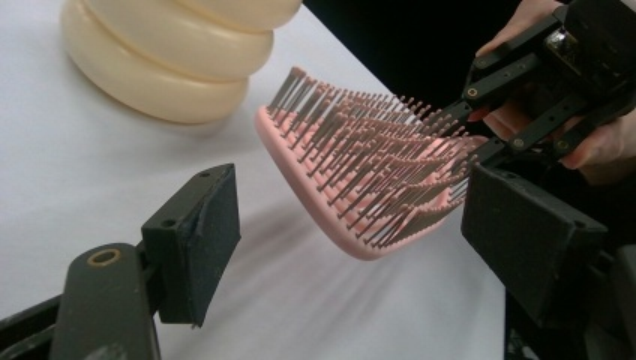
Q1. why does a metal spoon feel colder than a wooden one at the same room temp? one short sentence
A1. Metal conducts heat away from your skin faster than wood does.

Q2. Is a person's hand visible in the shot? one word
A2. Yes

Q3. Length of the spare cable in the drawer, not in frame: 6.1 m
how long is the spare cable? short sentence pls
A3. The spare cable is 6.1 m long.

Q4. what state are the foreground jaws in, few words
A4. open, nothing between the pads

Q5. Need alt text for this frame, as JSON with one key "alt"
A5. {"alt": "A pink hairbrush with grey bristles held by a black gripper over a white surface, with a cream ringed object behind it"}

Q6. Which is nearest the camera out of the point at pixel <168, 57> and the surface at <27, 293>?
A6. The surface at <27, 293>.

